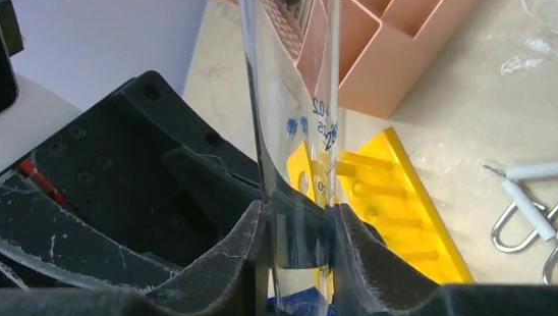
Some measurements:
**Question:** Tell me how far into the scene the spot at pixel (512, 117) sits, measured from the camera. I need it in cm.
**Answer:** about 35.3 centimeters

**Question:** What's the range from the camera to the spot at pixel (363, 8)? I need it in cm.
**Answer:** about 37.4 centimeters

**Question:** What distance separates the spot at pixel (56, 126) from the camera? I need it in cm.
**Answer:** about 17.7 centimeters

